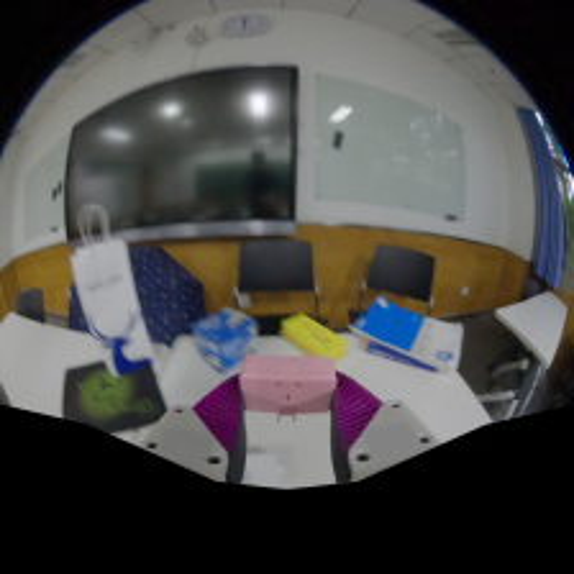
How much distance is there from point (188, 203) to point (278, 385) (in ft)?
4.349

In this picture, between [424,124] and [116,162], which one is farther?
[424,124]

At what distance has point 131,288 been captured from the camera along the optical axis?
0.378 m

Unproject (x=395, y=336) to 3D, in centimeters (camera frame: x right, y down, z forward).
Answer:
(28.4, 13.3, 52.9)

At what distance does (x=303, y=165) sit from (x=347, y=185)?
32.2 centimetres

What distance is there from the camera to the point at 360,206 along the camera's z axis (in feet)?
4.689

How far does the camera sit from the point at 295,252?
1.245m

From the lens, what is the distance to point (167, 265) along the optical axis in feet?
3.844

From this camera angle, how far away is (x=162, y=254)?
47.16 inches

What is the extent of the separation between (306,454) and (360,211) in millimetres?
1485

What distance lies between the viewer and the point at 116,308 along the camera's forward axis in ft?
1.166

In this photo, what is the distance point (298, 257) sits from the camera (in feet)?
4.105

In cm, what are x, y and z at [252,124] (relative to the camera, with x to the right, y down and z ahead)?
(-20.0, -92.6, 102.4)

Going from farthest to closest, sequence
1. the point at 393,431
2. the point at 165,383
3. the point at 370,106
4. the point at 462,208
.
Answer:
the point at 462,208 → the point at 370,106 → the point at 165,383 → the point at 393,431

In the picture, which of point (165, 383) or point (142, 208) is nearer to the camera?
point (165, 383)

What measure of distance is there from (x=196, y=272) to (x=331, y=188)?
109.0cm

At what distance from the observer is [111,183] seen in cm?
100.7

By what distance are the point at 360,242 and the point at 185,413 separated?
62.66 inches

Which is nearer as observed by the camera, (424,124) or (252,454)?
(252,454)

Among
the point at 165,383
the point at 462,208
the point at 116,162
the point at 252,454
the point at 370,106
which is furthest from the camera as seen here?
the point at 462,208

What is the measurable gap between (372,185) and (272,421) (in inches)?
59.59

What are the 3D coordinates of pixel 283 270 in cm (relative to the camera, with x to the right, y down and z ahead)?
(-2.3, -8.9, 125.8)

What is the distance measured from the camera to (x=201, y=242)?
1.398 meters
